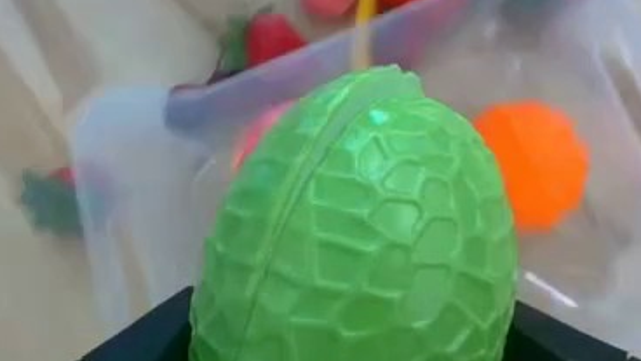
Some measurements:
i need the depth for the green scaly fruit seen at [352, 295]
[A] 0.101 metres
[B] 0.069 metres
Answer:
B
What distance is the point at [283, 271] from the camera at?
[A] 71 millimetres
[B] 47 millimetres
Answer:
A
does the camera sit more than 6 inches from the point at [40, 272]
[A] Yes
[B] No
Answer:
A
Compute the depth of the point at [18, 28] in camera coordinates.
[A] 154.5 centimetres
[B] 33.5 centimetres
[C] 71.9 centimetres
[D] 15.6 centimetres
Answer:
B
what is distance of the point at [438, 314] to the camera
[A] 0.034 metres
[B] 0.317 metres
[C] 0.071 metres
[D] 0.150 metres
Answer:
C
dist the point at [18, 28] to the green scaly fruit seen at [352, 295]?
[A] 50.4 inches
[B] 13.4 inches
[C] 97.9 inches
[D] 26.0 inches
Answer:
B
